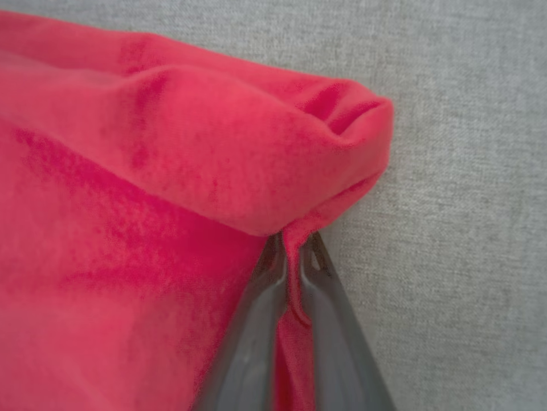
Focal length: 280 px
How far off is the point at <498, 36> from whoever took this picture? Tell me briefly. Roughly 87 millimeters.
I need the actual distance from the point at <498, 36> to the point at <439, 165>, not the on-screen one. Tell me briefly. Roughly 47 millimeters.
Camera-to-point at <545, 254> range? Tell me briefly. About 82 millimeters.
